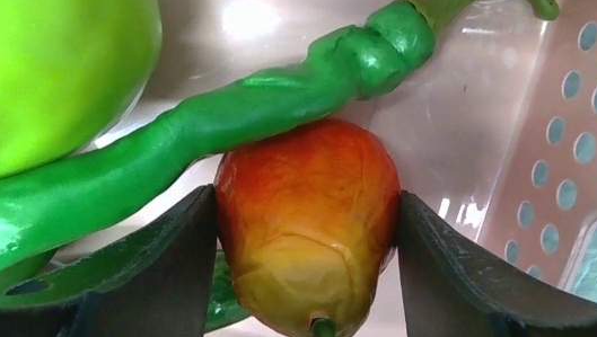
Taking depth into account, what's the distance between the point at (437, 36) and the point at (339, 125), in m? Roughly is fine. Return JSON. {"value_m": 0.04}
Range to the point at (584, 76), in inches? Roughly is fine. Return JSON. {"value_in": 5}
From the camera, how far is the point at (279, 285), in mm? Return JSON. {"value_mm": 114}
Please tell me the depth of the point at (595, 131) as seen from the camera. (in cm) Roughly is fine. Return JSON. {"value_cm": 13}
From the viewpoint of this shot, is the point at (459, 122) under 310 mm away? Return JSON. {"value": true}
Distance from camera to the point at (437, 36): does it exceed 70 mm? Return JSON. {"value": true}
